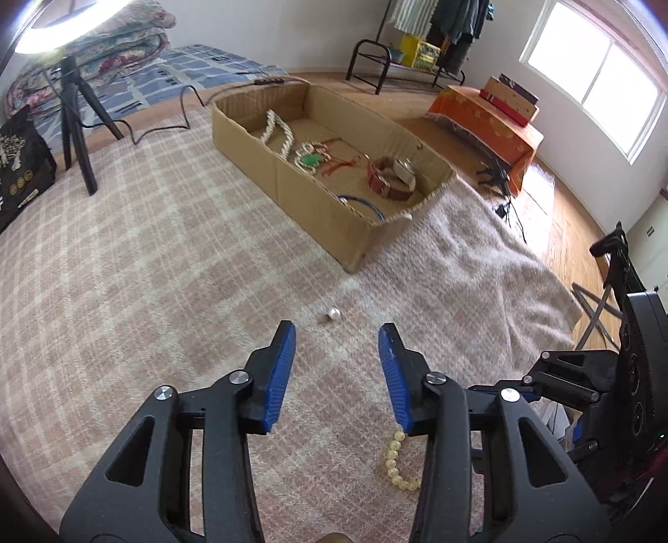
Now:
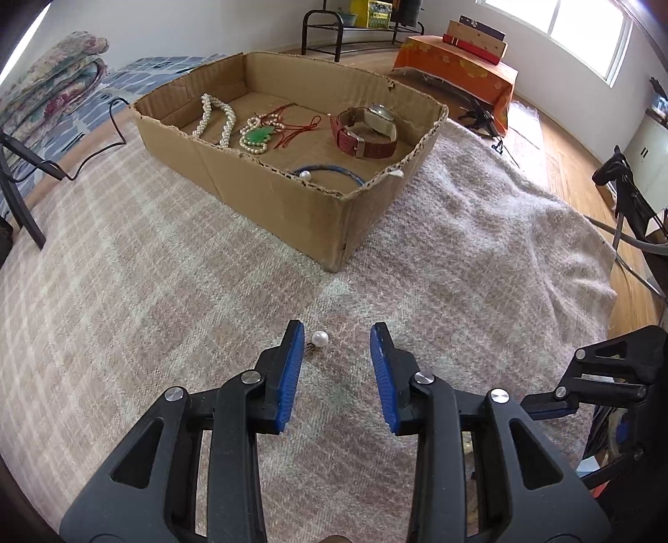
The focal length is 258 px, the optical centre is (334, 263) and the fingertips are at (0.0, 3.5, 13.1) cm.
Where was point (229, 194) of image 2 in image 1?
[286, 200]
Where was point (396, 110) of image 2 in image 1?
[418, 165]
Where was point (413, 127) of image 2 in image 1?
[428, 181]
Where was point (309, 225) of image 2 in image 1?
[347, 236]
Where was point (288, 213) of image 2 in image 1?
[333, 224]
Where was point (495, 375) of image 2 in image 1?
[454, 371]
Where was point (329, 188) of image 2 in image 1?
[365, 215]
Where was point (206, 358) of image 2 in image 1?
[248, 310]
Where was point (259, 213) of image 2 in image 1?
[309, 219]
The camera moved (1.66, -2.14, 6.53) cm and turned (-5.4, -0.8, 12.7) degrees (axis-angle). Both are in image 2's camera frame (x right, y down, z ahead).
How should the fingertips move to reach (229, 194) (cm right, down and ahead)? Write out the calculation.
Same point in image 1: (286, 200)
Lens distortion: too large to triangulate
Depth ≈ 15.3 cm
Right of the camera ≈ -6.8 cm
Down from the camera ≈ -4.5 cm
From the fingertips = (right, down, depth) - fingertips = (-6.8, -4.5, 15.3) - (0.0, 3.5, 13.1) = (-6.8, -8.0, 2.2) cm
Between the fingers? no
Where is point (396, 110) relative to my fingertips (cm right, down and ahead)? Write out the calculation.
Same point in image 1: (418, 165)
Lens distortion: too large to triangulate
Depth ≈ 20.9 cm
Right of the camera ≈ 5.9 cm
Down from the camera ≈ -14.5 cm
From the fingertips = (right, down, depth) - fingertips = (5.9, -14.5, 20.9) - (0.0, 3.5, 13.1) = (5.9, -18.0, 7.8) cm
Between the fingers? no
